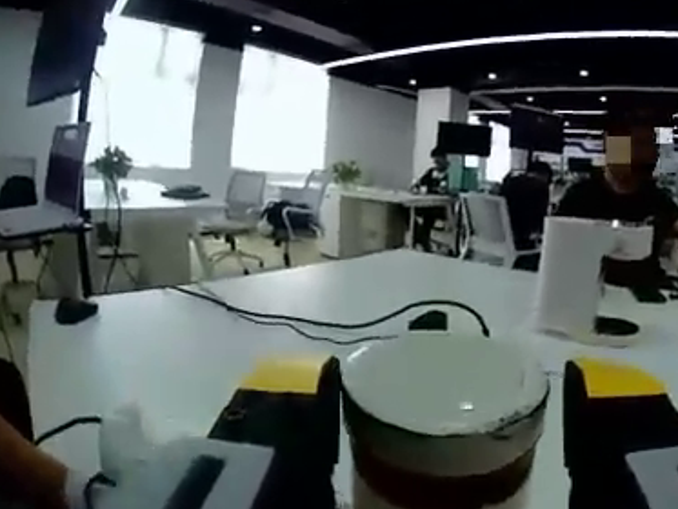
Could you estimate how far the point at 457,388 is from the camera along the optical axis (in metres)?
0.096

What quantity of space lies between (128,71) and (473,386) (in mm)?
5183

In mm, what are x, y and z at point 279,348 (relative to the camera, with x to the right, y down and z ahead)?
(-100, 148, 593)

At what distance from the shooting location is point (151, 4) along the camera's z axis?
12.171ft

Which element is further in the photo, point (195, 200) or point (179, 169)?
point (179, 169)

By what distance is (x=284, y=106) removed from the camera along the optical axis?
5518 millimetres

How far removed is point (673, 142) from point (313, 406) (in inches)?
246.36

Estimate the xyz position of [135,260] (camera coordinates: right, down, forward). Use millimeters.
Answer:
(-1595, 113, 2674)

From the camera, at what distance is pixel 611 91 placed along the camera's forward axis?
407.4 cm

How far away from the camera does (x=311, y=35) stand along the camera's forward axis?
4.746 metres

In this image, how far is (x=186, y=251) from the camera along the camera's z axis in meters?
2.826

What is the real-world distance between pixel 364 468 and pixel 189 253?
9.783ft

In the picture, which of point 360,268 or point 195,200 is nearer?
point 360,268

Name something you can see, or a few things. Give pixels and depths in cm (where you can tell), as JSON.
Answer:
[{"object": "white table", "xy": [209, 357], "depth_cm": 53.9}, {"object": "cup lid", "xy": [446, 402], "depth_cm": 9.1}, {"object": "black cable", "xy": [320, 324]}, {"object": "white appliance", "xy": [582, 275], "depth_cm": 56.9}]

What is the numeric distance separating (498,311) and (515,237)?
64.92 inches

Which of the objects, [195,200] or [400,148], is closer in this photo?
[195,200]

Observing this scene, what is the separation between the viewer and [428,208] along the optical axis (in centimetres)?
432.6

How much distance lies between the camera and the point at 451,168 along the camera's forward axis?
417.8 cm
